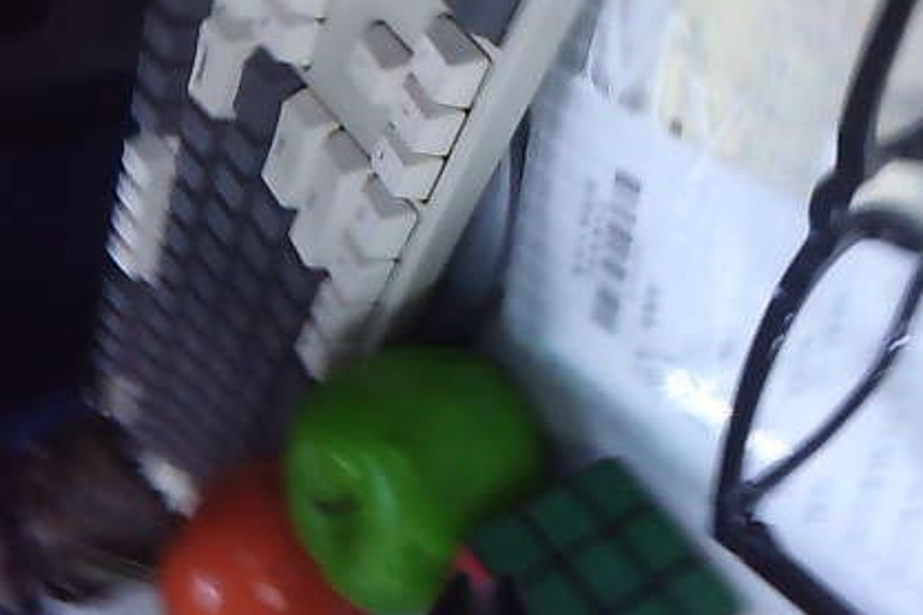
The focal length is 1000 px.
How far laterally do the gripper fingers have to travel to be aligned with the green apple at (410, 470) (centimetres)? Format: JSON Positive means left. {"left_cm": 4.0}
Along the gripper's forward direction, how far do the fingertips have left to the green apple at (410, 470) (centimetres)? Format: JSON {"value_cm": 13.6}
